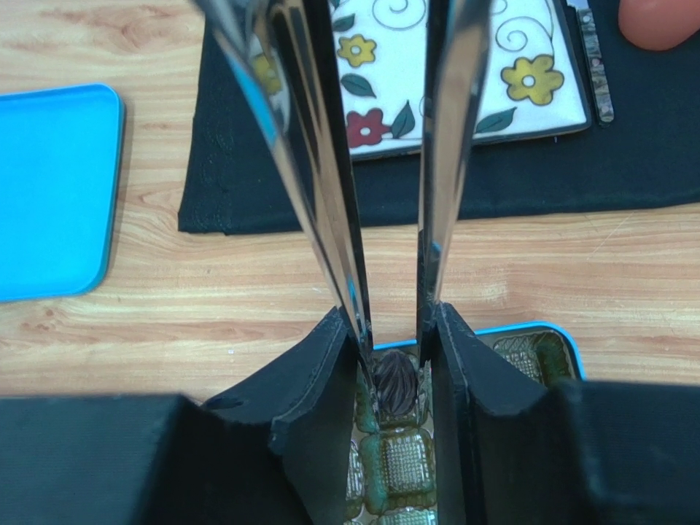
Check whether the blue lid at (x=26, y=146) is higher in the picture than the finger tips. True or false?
True.

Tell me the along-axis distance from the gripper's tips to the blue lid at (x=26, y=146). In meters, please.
About 0.242 m, forward only.

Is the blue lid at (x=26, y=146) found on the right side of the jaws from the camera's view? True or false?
false

